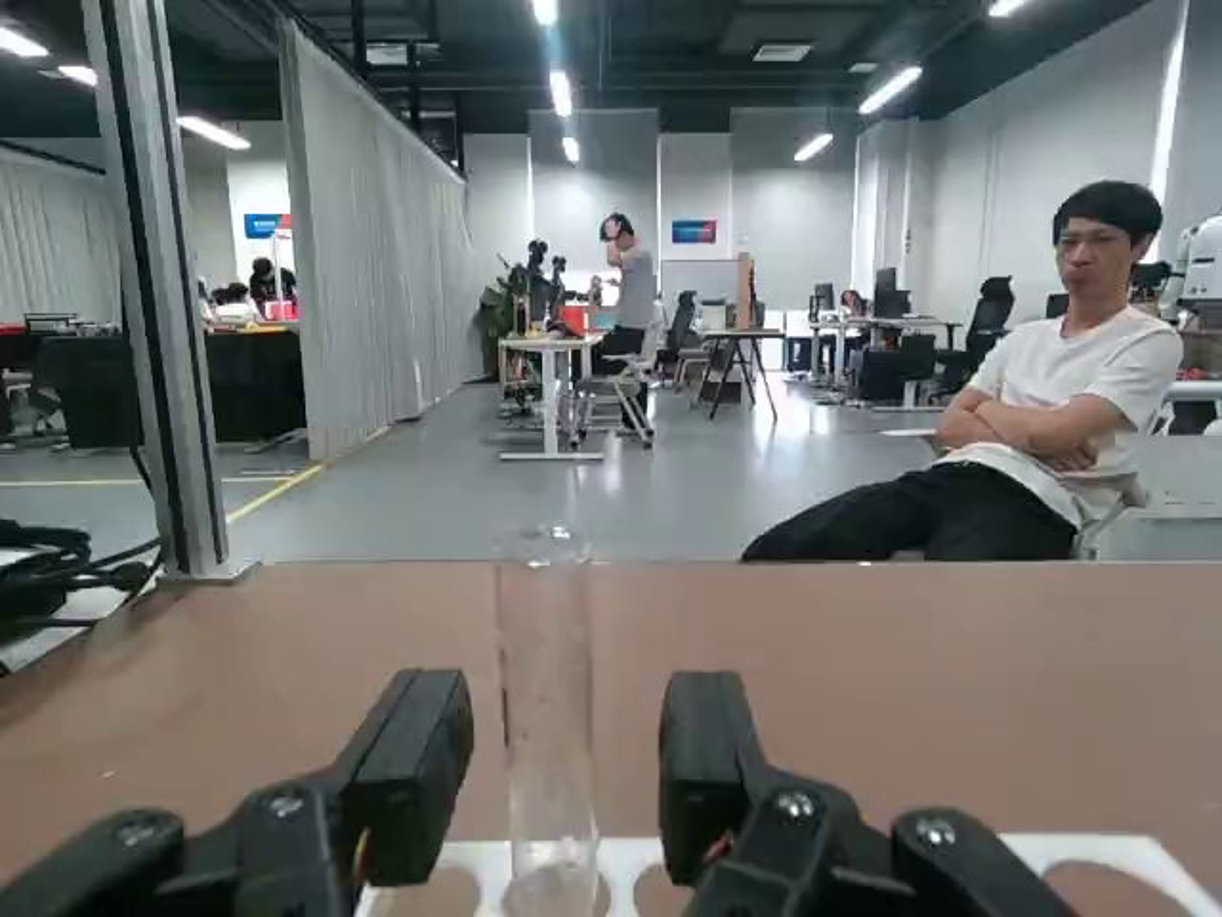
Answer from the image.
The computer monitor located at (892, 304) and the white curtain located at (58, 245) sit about 673.8 cm from each other.
